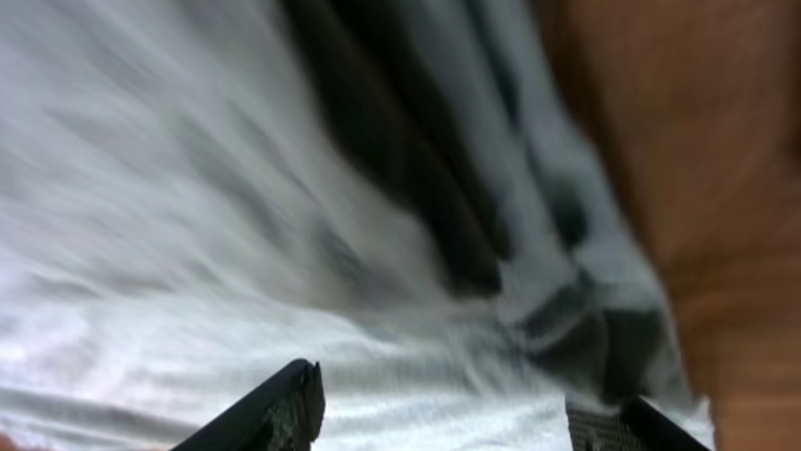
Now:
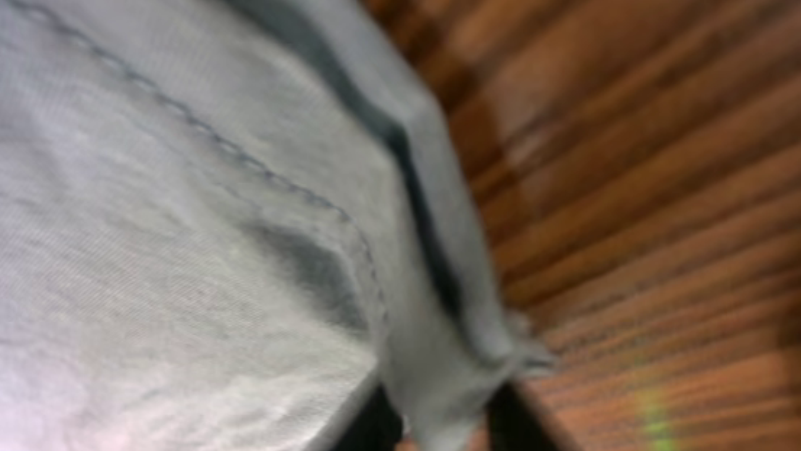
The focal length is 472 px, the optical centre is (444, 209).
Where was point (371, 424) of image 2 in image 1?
on the gripper
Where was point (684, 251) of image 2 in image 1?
out of view
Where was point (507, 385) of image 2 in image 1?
on the gripper
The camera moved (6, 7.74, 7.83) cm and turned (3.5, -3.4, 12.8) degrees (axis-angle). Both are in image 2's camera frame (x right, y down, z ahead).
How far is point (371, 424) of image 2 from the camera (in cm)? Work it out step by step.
Match in image 1: it moves with the camera, so can't triangulate
Estimated depth ~ 6.6 cm
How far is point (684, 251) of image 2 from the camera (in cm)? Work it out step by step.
Match in image 1: out of view, so can't triangulate
Estimated depth ~ 6.4 cm
